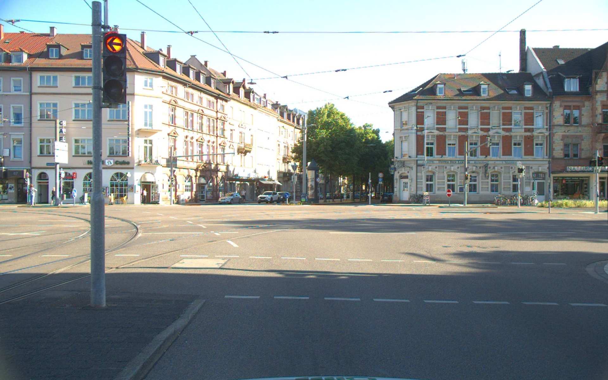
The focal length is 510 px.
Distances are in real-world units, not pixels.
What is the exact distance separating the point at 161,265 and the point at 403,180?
5200 centimetres

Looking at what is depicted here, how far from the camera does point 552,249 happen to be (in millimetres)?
13055

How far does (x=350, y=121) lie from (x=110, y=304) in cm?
6560

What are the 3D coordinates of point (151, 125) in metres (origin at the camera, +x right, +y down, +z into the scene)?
(-18.00, -6.65, 58.50)

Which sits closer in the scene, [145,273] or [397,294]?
[397,294]

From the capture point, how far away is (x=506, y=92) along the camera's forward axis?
59105 mm

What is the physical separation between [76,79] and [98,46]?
57457mm

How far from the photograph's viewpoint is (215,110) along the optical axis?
7275cm

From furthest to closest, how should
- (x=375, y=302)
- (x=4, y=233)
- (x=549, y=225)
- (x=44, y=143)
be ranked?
(x=44, y=143) → (x=549, y=225) → (x=4, y=233) → (x=375, y=302)

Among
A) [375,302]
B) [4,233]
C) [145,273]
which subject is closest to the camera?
[375,302]

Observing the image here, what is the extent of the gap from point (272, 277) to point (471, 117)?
54.1 m

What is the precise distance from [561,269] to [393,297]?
4.71 metres

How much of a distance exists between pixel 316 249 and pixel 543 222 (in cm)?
1402

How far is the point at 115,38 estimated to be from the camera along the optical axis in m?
6.07

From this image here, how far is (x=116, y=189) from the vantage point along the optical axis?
57.4 meters

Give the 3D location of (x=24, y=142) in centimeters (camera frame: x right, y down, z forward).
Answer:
(-3172, -471, 5698)

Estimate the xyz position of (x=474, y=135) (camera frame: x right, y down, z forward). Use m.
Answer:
(18.78, -5.52, 57.97)

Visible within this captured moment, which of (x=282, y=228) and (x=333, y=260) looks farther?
(x=282, y=228)

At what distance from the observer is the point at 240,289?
7478 millimetres

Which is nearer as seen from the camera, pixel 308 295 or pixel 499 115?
pixel 308 295

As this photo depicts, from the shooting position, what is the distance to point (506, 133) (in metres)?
58.1

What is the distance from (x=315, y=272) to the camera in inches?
358

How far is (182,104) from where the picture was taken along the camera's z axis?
63.6 m
